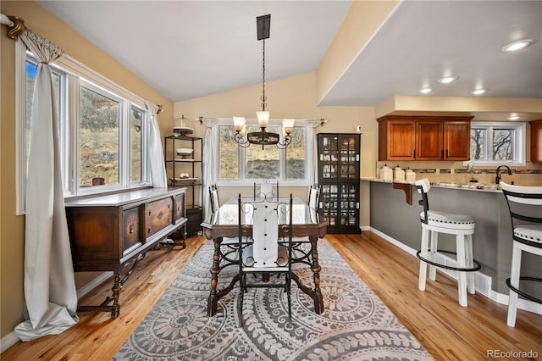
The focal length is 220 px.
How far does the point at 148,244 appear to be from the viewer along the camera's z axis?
2244 millimetres

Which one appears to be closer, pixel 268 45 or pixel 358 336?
pixel 358 336

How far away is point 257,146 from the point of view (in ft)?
14.4

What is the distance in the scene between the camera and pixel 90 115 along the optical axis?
240 cm

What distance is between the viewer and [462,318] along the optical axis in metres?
1.78

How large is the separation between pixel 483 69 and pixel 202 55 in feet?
11.6

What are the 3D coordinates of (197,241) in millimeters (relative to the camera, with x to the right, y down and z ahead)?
(-1258, 1040, 3787)

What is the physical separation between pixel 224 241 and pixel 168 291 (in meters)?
0.89

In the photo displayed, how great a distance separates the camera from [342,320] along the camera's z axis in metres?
1.76

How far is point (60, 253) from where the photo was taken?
1682mm

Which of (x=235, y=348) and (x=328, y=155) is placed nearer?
(x=235, y=348)

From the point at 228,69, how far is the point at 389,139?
3127 millimetres

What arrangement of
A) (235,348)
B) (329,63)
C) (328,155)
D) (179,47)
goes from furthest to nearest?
(328,155), (329,63), (179,47), (235,348)

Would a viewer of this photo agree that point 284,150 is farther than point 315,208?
Yes

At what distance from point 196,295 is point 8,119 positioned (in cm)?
195

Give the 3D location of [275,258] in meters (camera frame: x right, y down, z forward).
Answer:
(0.04, 0.62, 1.77)

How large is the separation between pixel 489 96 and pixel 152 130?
18.3 feet

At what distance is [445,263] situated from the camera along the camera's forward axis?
2.56m

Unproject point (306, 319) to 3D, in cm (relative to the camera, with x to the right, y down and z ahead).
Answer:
(29, 111, 177)

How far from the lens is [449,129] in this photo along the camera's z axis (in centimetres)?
416

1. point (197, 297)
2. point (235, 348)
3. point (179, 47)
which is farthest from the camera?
point (179, 47)

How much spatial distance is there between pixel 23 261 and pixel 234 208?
5.76 feet

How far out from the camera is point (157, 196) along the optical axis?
2482 millimetres
